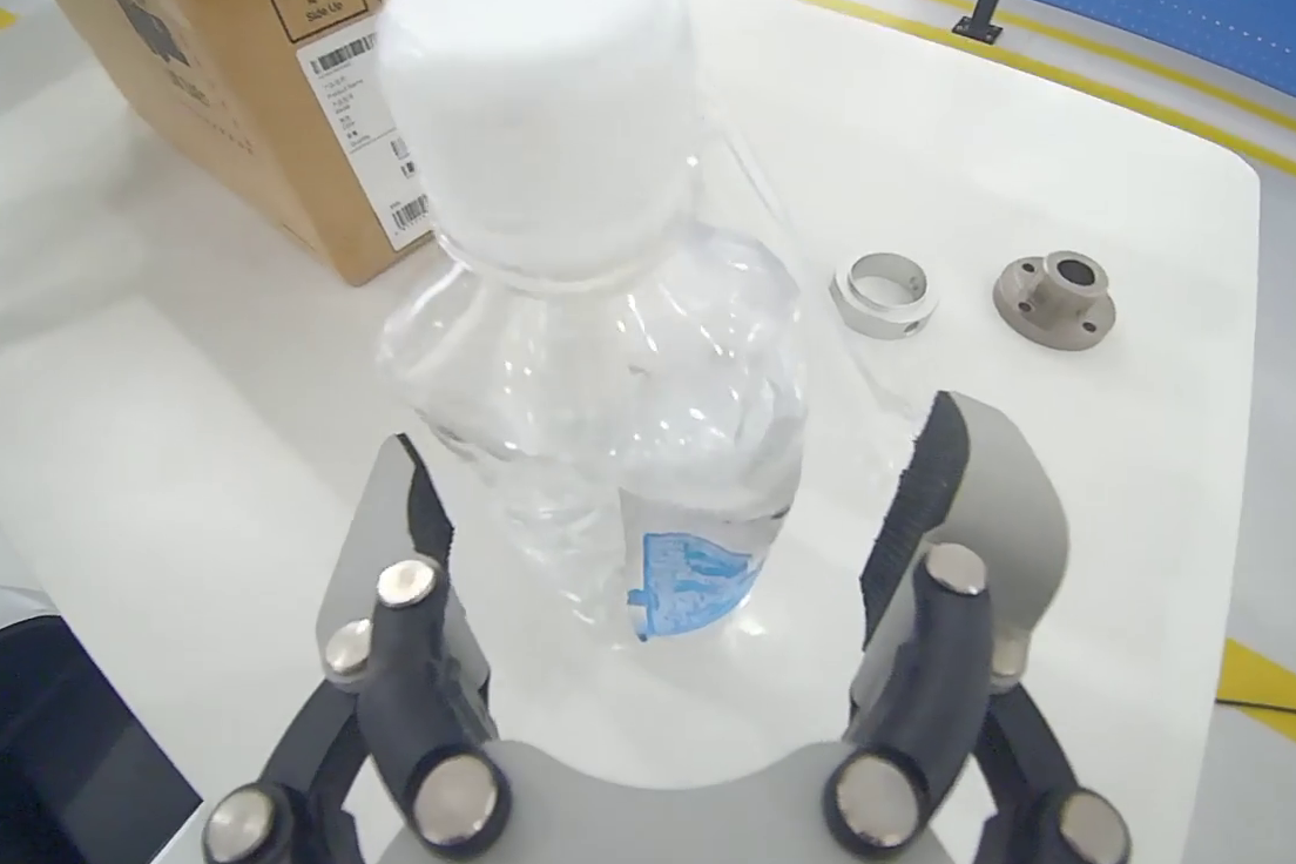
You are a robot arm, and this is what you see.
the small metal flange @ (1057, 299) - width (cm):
5
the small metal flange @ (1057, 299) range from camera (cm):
25
